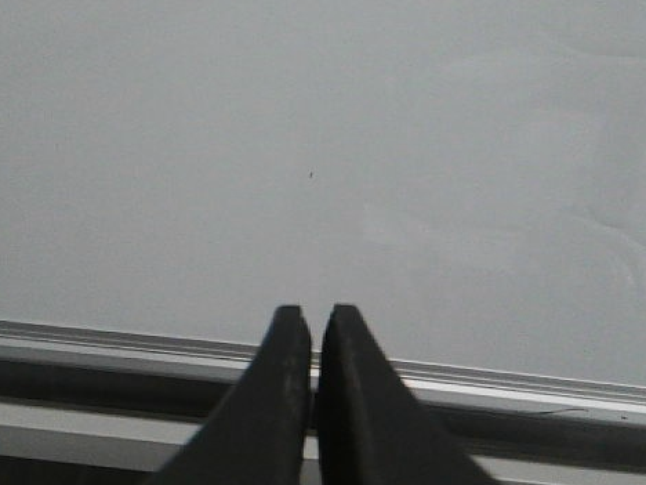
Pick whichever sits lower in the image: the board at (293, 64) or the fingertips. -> the fingertips
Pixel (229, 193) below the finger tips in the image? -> no
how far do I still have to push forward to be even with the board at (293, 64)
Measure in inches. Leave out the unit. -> 6.5
